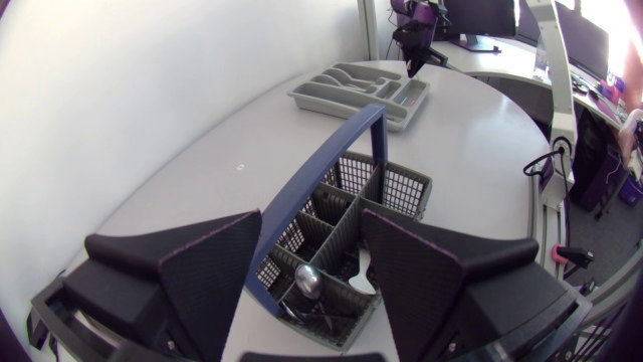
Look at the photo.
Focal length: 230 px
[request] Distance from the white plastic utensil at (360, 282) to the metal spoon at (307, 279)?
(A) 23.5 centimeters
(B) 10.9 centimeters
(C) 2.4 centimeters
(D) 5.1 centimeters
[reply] (D)
